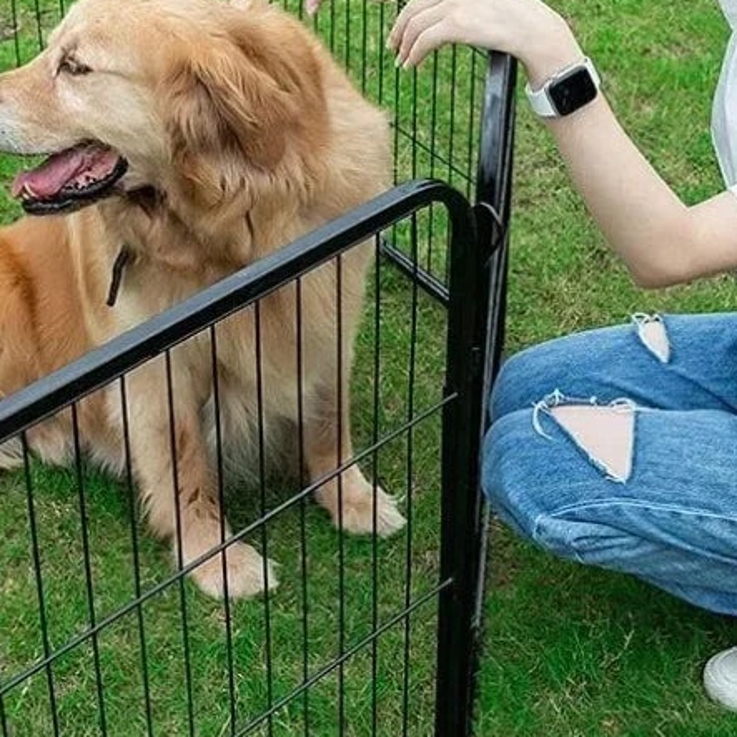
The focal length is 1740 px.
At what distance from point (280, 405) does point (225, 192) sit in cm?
62

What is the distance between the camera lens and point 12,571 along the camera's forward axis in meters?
3.51

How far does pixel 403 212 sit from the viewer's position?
2108 mm

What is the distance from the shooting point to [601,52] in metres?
5.16

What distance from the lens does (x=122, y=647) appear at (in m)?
3.35

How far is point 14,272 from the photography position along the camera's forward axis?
366 centimetres

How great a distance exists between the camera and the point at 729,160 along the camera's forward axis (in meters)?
3.05

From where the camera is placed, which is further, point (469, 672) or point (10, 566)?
point (10, 566)

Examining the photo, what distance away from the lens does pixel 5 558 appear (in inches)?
139

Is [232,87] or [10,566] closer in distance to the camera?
[232,87]

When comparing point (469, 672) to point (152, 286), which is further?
point (152, 286)

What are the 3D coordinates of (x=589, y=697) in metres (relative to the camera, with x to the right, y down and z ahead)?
(0.40, 0.60, 3.25)

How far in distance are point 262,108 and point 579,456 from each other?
802mm

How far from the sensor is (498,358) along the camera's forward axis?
11.8 ft

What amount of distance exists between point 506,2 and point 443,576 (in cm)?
84

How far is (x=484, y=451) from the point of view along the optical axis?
3.16 metres

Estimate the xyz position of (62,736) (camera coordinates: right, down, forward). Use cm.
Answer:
(-56, 67, 317)

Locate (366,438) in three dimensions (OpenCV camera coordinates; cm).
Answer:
(-1, 15, 389)

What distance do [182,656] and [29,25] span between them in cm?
269

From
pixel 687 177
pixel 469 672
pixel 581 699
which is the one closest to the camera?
pixel 469 672

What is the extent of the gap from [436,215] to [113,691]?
160cm

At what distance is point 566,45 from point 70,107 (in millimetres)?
1095

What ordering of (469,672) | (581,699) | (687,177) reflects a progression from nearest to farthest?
(469,672)
(581,699)
(687,177)
